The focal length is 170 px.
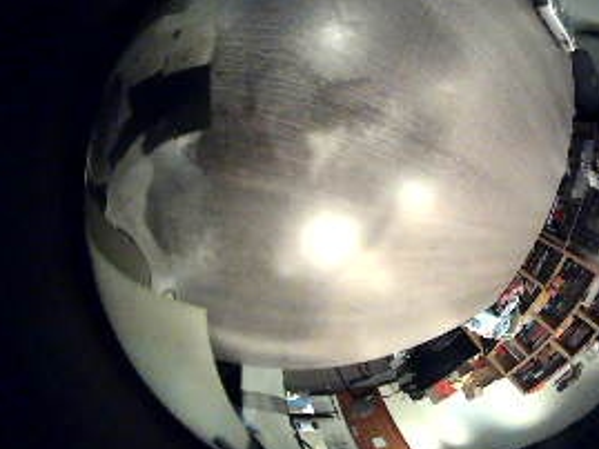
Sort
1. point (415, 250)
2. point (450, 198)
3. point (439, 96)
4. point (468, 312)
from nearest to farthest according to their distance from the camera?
point (439, 96) < point (450, 198) < point (415, 250) < point (468, 312)

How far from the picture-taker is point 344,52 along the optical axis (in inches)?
2.66

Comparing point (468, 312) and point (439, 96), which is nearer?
point (439, 96)

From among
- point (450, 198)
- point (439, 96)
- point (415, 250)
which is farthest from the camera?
point (415, 250)

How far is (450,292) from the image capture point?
16.1cm

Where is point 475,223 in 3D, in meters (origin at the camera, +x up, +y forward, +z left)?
(-0.007, 0.108, -0.177)

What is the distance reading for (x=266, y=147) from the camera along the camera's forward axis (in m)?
0.10

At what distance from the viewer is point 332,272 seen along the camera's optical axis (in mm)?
142

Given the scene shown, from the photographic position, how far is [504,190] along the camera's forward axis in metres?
0.08

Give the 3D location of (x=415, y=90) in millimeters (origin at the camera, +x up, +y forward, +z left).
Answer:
(90, 68, -65)

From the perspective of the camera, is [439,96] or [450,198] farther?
[450,198]

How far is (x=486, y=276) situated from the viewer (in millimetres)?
151

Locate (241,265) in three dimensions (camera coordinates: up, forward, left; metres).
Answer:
(-0.033, 0.146, 0.049)

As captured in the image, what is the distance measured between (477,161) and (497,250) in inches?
6.70

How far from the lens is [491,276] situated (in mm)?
152

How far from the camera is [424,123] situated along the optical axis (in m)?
0.08

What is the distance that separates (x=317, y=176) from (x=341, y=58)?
0.249 feet

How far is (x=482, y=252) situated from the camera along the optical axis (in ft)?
0.41

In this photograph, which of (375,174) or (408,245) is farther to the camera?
(408,245)

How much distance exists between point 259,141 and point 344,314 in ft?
0.58

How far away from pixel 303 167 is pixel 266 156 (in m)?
0.03

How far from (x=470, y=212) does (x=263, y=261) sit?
0.647ft

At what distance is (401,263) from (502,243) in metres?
0.18
